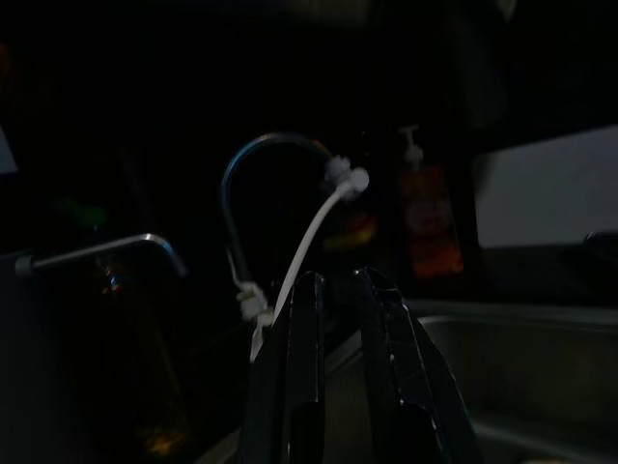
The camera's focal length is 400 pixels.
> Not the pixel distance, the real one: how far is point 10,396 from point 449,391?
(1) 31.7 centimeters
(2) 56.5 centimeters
(1)
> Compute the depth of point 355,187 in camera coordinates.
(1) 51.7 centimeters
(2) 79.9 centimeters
(1)
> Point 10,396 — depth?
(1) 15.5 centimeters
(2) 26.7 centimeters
(2)
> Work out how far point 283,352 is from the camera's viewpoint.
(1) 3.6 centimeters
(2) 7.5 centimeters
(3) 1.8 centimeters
(2)
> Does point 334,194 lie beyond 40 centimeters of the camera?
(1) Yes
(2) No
(1)
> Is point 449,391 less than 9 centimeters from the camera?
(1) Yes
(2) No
(1)
